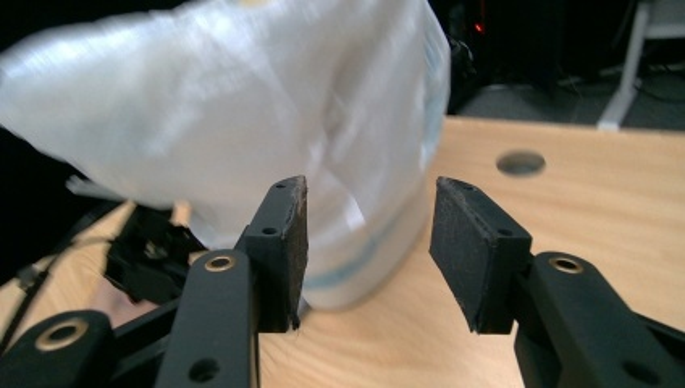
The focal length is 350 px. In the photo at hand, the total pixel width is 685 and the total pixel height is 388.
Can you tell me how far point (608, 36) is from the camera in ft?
4.914

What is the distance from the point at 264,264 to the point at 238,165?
0.368 ft

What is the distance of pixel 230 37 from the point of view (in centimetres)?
15.2

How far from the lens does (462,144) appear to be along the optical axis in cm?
44.7

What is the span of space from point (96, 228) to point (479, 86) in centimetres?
181.1

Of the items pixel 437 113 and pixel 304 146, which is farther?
pixel 437 113

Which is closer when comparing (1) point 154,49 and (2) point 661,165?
(1) point 154,49

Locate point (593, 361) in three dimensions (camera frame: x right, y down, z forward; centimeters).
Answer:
(3.5, 2.4, 4.9)

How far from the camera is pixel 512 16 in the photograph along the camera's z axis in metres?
1.539

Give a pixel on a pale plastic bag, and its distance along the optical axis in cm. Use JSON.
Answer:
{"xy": [243, 113], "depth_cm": 16.1}

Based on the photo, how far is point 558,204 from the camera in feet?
1.082

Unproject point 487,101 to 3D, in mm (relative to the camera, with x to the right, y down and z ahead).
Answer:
(733, -467, 1765)

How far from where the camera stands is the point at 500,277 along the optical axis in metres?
0.076

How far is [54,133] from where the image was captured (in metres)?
0.159

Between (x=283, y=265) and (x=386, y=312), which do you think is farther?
(x=386, y=312)

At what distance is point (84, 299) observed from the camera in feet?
1.384

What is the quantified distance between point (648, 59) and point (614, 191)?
5.803 ft

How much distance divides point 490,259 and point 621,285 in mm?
255
